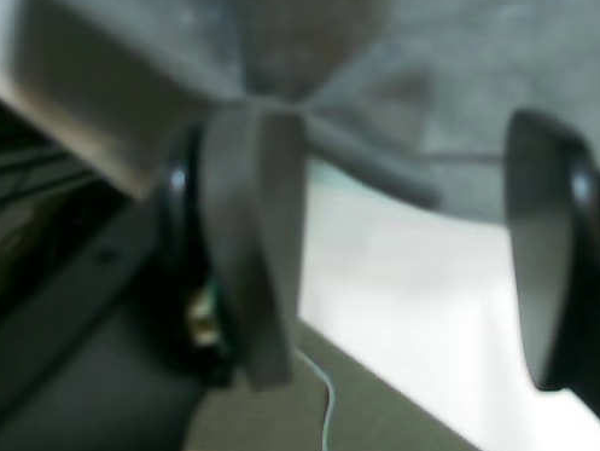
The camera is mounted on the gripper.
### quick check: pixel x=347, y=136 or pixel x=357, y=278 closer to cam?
Pixel x=347, y=136.

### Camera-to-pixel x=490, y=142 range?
14.0 centimeters.

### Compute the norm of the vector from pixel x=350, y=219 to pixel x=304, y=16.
5.0 centimeters.

